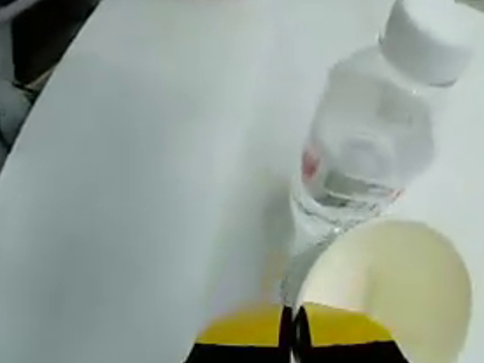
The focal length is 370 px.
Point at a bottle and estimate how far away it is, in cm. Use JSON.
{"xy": [369, 144], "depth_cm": 14.9}
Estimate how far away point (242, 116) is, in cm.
29.0
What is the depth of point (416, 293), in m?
0.125
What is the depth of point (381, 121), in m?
0.141
